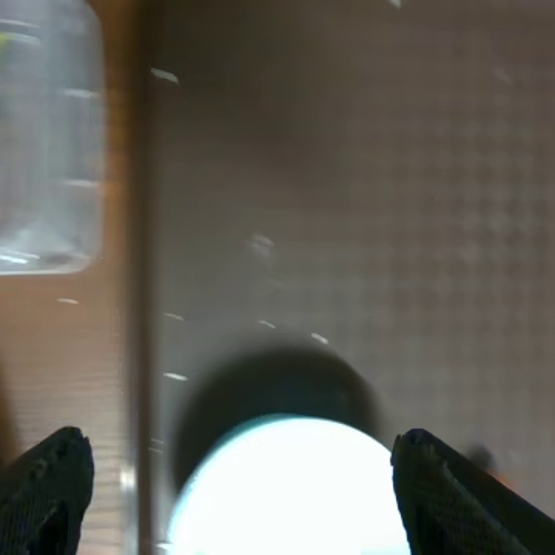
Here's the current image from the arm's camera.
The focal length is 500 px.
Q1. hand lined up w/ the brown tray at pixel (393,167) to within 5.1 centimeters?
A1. No.

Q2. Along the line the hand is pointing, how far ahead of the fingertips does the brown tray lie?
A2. Roughly 21.1 centimeters.

